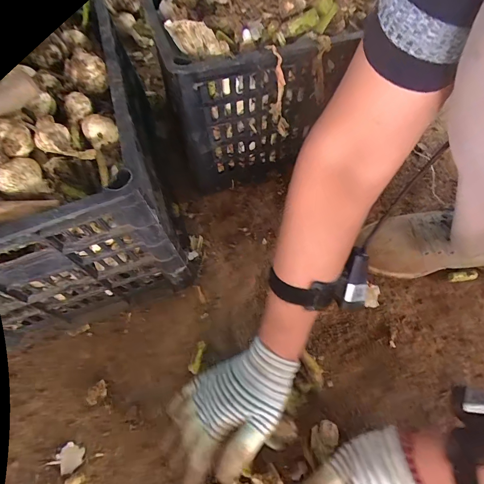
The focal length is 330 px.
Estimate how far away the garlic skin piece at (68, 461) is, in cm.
38.8
